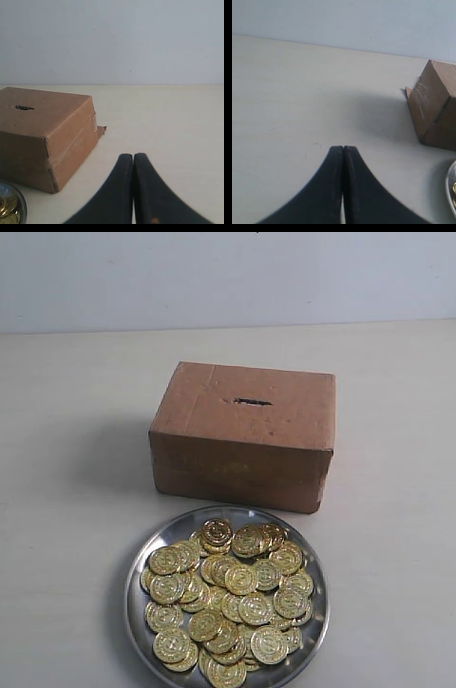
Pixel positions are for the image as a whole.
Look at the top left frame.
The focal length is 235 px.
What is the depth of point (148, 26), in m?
0.65
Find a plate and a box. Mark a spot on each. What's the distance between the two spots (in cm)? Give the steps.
Plate: pixel (18, 197), depth ≈ 35.8 cm
Box: pixel (36, 134), depth ≈ 33.0 cm
Offset across the image ≈ 10.4 cm
Depth offset = 35.8 − 33.0 = 2.8 cm
Total distance = √(offset across the image² + depth offset²) = √(10.4² + 2.8²) = 10.8 cm
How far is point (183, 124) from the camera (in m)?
0.53
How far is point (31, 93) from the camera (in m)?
0.46
